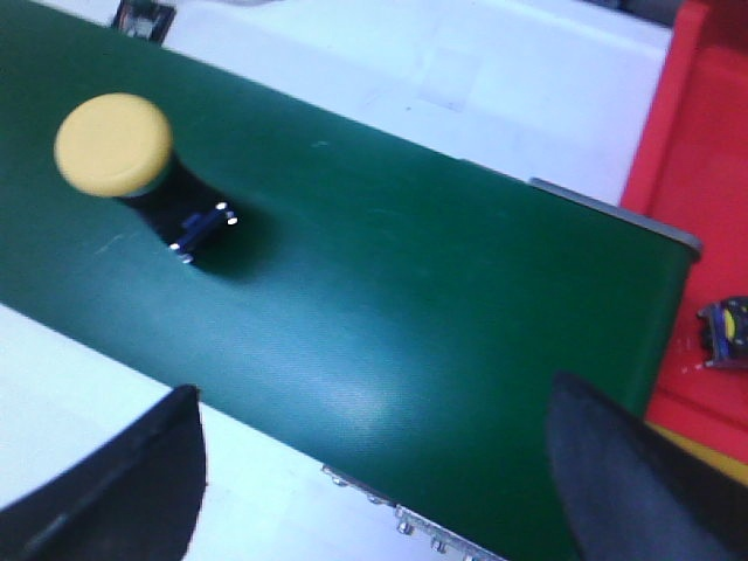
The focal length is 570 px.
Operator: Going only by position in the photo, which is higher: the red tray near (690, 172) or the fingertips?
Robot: The red tray near (690, 172) is higher in the photo.
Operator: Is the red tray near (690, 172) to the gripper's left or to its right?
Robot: Easy: right.
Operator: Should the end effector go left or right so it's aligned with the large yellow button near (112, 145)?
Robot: That's left.
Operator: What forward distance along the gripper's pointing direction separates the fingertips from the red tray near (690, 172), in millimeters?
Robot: Approximately 236 millimeters.
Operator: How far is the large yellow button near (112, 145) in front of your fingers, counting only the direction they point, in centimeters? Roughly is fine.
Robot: The large yellow button near (112, 145) is 6 centimeters ahead.
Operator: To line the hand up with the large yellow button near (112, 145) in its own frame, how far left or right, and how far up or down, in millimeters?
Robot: To center the large yellow button near (112, 145) on the tool axis, the gripper moves 74 millimeters left and 46 millimeters up.
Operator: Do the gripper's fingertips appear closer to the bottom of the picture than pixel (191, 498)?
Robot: No.
